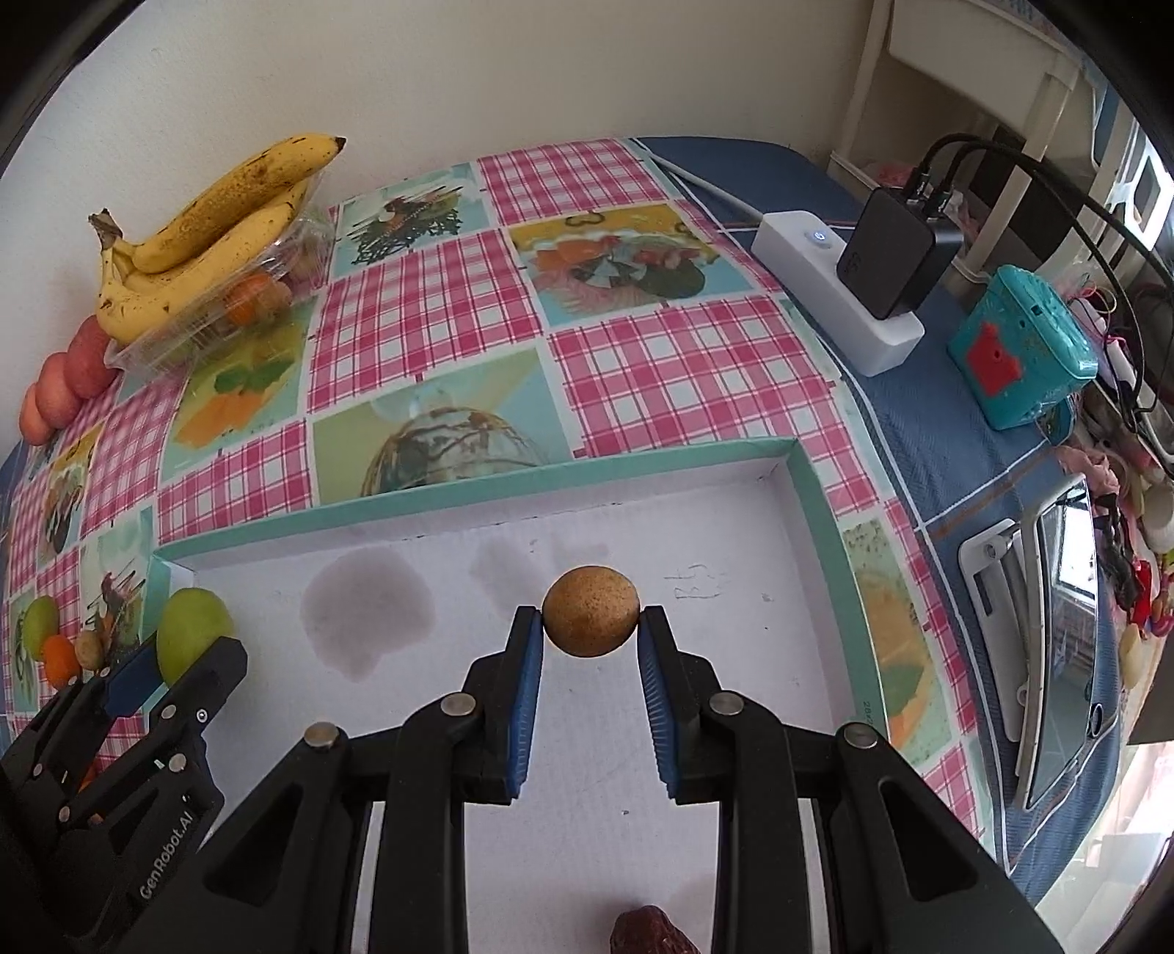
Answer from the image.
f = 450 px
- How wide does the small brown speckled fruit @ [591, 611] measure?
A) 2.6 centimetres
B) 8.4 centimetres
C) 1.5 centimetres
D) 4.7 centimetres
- A
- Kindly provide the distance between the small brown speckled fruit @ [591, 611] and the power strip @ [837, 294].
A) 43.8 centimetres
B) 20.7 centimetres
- B
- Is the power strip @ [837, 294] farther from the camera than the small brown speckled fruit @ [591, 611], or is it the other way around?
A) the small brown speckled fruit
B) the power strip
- B
